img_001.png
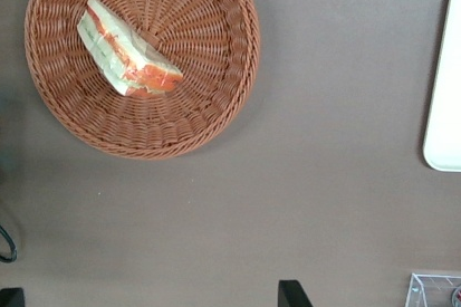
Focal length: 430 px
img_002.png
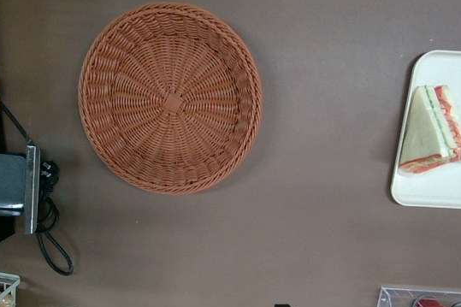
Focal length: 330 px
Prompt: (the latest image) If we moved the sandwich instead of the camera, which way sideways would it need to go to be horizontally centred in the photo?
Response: Left.

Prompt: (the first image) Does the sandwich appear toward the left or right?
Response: Left.

